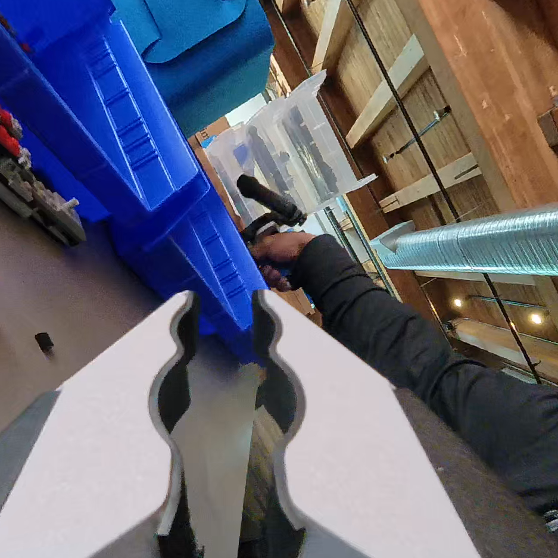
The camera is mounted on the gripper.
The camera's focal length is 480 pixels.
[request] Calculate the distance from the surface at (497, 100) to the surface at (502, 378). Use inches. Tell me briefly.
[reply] distance from the surface at (497, 100) to the surface at (502, 378) is roughly 149.5 inches
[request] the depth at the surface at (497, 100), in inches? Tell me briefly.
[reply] The z-distance from the camera to the surface at (497, 100) is 153.0 inches.
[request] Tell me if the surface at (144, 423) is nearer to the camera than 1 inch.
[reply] no
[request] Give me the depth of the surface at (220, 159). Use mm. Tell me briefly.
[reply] The surface at (220, 159) is at a depth of 1838 millimeters.
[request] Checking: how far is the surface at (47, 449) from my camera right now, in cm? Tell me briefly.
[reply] The estimated depth of the surface at (47, 449) from the camera is 7.5 centimeters.
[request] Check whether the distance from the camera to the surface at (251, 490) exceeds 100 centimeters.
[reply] no
